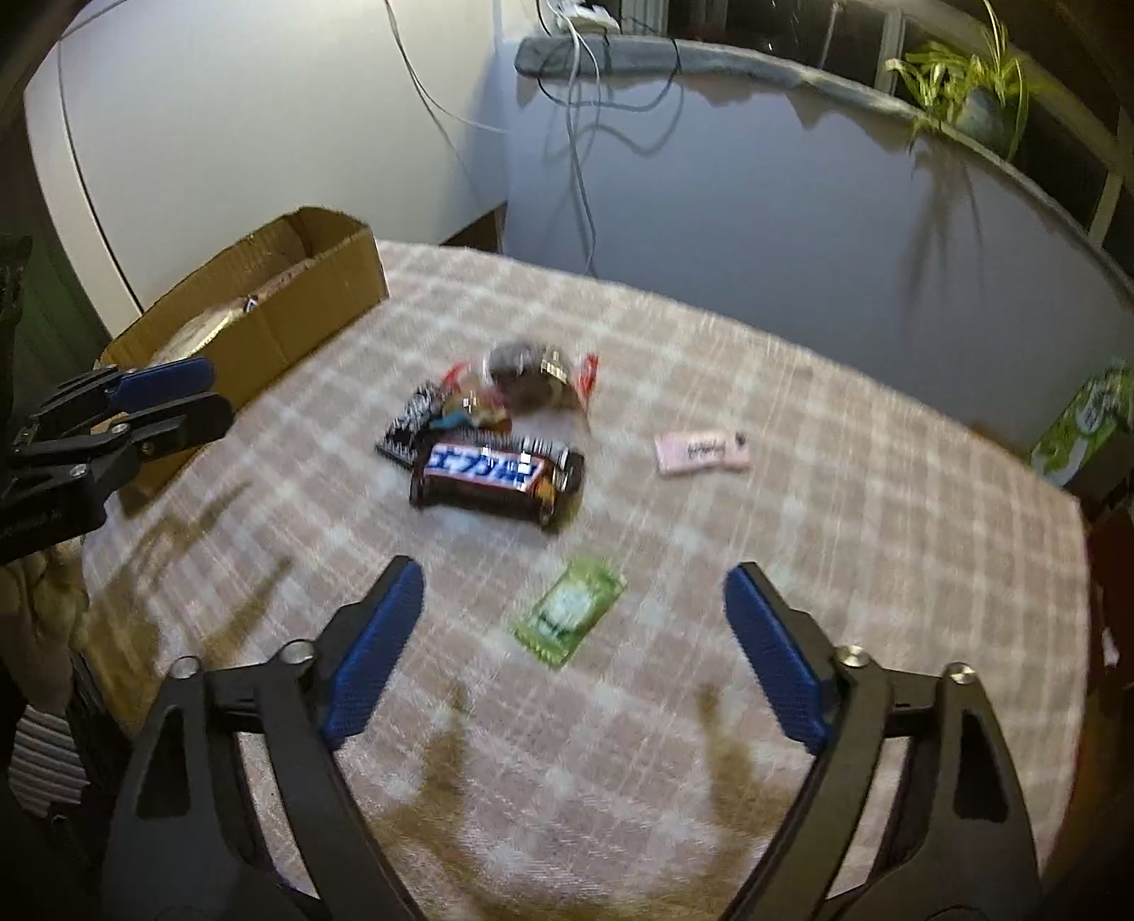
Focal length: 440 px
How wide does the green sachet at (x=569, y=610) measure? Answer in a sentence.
The true width of the green sachet at (x=569, y=610) is 2.5 cm.
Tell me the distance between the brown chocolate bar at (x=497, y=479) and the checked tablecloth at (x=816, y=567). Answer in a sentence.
The actual distance between the brown chocolate bar at (x=497, y=479) and the checked tablecloth at (x=816, y=567) is close to 15.6 cm.
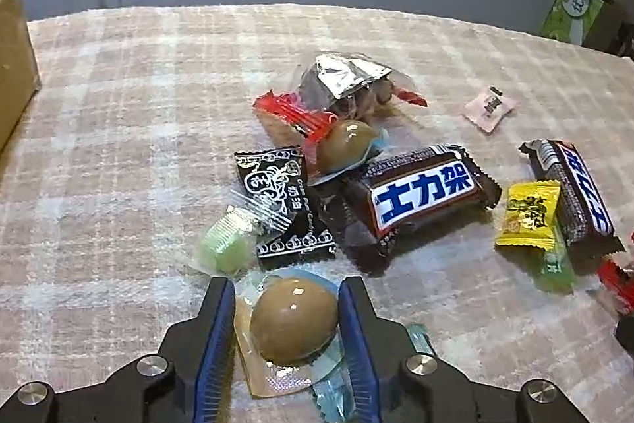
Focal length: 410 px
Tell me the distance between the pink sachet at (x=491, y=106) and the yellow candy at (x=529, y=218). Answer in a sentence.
The actual distance between the pink sachet at (x=491, y=106) and the yellow candy at (x=529, y=218) is close to 9.3 cm.
